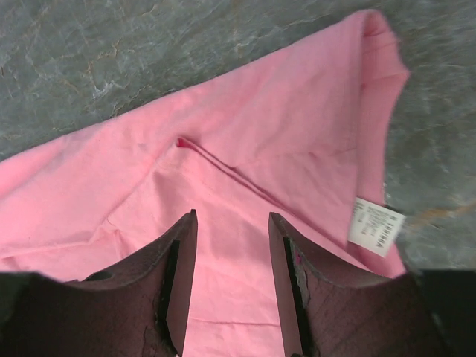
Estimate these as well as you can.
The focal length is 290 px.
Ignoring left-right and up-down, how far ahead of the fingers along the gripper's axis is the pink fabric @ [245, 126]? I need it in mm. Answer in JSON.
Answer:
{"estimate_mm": 72}
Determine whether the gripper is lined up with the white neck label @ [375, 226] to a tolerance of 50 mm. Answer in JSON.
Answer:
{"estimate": false}
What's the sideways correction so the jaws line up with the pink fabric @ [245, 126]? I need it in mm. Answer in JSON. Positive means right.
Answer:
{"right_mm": 9}
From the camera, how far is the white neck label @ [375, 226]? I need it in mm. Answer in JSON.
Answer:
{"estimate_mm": 190}
